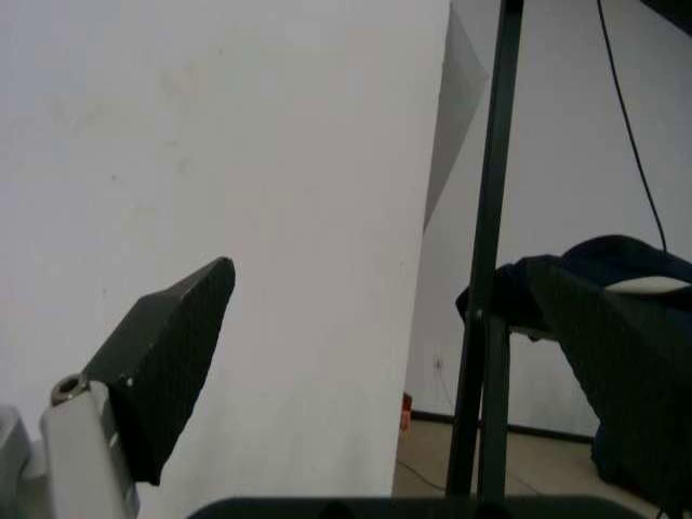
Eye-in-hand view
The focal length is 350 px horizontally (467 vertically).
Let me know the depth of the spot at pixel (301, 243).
25 centimeters
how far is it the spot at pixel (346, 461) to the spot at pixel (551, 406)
279 centimeters
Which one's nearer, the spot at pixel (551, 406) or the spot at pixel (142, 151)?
the spot at pixel (142, 151)
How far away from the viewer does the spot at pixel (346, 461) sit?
26 centimeters
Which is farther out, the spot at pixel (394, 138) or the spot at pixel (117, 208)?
the spot at pixel (394, 138)
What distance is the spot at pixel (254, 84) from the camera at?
25 centimeters
